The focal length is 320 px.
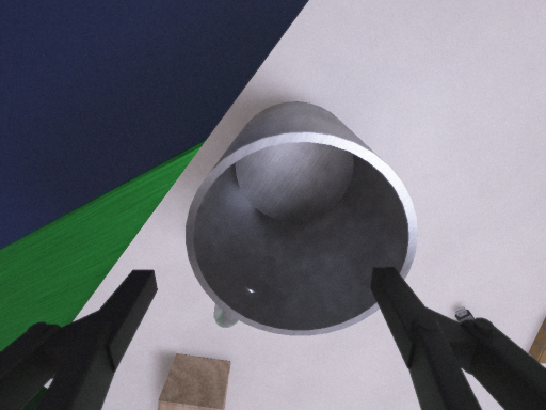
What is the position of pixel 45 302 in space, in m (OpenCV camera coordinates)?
(-0.196, 0.084, 0.275)

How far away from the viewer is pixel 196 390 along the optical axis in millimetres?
257

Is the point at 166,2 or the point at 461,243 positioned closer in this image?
the point at 461,243

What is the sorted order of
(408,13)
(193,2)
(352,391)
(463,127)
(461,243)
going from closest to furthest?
(408,13) → (463,127) → (461,243) → (352,391) → (193,2)

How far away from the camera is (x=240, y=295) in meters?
0.140

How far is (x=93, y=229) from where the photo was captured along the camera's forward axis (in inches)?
9.62

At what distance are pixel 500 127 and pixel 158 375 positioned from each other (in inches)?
13.41

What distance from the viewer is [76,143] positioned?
1.104 meters

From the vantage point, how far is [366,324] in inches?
10.46

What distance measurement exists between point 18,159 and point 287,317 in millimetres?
1367

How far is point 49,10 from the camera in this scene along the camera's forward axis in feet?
3.112

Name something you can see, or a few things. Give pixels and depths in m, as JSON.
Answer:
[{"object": "mug", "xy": [298, 224], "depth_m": 0.222}]

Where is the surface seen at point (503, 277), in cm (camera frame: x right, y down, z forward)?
(17.6, 5.5, 24.3)

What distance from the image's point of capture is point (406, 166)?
212 mm

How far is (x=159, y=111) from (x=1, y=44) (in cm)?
50.9

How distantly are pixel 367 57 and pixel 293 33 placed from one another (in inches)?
1.78

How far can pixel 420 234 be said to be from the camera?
0.232 meters

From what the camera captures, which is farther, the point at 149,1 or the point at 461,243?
the point at 149,1
